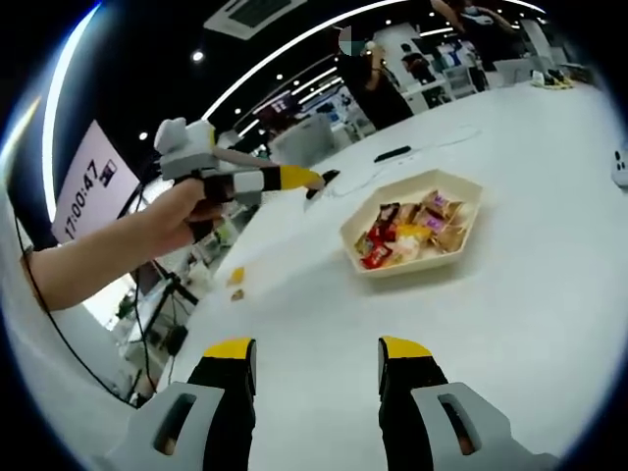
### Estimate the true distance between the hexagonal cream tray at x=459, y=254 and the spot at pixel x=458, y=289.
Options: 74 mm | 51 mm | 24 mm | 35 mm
35 mm

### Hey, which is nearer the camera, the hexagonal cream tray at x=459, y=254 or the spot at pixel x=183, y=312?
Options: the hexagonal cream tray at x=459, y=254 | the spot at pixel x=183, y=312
the hexagonal cream tray at x=459, y=254

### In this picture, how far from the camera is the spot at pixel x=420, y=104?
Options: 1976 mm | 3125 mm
1976 mm

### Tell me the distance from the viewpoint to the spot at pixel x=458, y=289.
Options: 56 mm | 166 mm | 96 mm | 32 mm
166 mm

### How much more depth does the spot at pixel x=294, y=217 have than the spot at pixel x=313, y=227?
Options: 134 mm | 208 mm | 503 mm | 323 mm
134 mm

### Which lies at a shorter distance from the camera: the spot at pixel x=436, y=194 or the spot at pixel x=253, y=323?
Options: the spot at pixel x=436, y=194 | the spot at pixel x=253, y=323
the spot at pixel x=436, y=194

